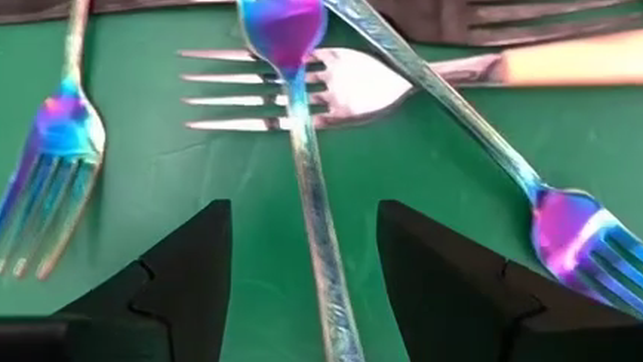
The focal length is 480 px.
The remaining forward travel before the fingers are even with the shiny iridescent blue fork near (292, 89) is 0.04 m.
Depth aside, aligning with the shiny iridescent blue fork near (292, 89) needs a move of 0.00 m to the left and 0.02 m up.
